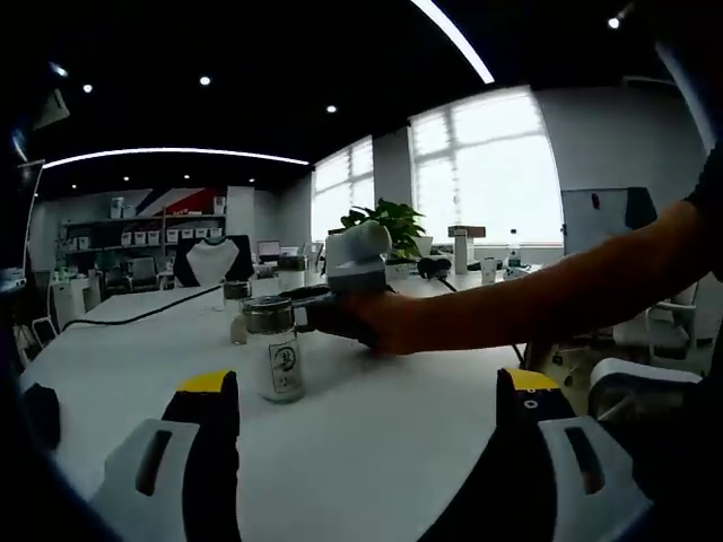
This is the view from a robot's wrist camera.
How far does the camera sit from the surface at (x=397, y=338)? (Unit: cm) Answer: 23.6 centimetres.
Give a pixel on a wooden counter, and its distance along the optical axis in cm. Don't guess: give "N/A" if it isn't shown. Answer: N/A
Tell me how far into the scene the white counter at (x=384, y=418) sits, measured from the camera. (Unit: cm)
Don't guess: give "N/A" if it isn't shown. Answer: 15.5 centimetres.
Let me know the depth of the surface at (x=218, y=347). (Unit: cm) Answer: 27.9 centimetres.
